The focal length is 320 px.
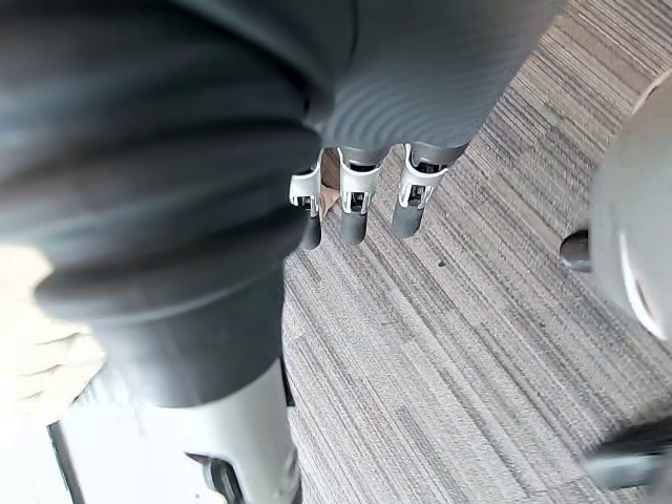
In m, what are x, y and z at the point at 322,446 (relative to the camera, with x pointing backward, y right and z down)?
(-0.748, -0.012, 0.426)

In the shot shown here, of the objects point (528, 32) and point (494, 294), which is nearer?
point (528, 32)

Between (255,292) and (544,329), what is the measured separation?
0.569 meters

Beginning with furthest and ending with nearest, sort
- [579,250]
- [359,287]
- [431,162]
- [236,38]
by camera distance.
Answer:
[359,287] > [579,250] > [431,162] > [236,38]

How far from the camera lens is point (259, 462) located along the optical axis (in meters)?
0.073

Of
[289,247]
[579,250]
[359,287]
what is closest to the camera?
[289,247]

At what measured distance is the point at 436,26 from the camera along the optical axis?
0.063 m

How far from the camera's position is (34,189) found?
0.046 meters

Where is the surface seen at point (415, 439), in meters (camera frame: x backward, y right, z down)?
(-0.622, 0.170, 0.340)

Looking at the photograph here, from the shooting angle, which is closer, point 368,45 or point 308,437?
point 368,45

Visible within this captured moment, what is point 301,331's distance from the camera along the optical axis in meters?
0.754

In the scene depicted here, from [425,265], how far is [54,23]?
0.593m

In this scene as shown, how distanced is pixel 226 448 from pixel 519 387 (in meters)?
0.587

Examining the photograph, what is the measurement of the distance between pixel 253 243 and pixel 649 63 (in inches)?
25.30

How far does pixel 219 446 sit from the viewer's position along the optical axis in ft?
0.220

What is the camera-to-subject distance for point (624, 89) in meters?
0.438

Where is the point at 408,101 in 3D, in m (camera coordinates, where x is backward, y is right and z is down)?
(-0.082, 0.021, -0.042)

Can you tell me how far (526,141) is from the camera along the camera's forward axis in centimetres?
49.9

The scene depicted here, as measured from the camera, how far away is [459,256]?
1.832 ft

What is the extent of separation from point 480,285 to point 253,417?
549 millimetres

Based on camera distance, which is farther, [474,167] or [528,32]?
[474,167]

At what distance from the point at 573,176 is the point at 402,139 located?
1.684 feet

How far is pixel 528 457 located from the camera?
520mm
